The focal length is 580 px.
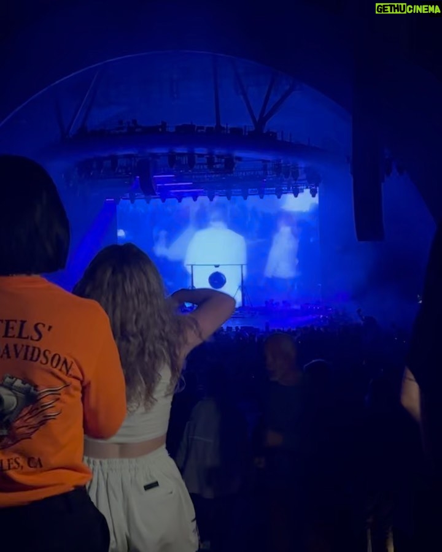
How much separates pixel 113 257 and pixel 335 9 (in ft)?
11.5

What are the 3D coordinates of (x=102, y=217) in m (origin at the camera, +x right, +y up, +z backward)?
(-3.00, 1.48, -14.72)

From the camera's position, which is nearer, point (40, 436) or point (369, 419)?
point (40, 436)

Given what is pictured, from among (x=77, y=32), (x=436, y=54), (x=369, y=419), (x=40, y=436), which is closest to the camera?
(x=40, y=436)

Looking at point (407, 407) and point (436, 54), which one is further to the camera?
point (436, 54)

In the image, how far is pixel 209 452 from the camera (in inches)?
118

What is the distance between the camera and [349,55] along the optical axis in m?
5.00

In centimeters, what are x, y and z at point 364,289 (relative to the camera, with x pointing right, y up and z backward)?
(313, -29, -1272)

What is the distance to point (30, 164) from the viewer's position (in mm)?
1474

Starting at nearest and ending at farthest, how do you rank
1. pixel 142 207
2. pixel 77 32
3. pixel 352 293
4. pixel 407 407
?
pixel 407 407
pixel 77 32
pixel 352 293
pixel 142 207

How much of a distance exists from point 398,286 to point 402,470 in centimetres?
873

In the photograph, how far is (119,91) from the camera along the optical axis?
9883mm

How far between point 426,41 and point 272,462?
3092mm

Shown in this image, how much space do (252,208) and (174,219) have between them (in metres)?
2.20

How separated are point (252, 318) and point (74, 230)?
4713 mm

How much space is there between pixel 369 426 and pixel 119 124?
979 cm

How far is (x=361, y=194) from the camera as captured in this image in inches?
187

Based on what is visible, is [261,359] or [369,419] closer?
[369,419]

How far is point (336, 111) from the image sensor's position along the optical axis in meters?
8.64

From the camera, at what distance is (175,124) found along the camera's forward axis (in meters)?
12.2

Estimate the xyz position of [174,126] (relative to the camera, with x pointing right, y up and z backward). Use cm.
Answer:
(-102, 325, -1266)

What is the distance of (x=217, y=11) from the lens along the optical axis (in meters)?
4.74

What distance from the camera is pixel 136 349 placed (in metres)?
1.88
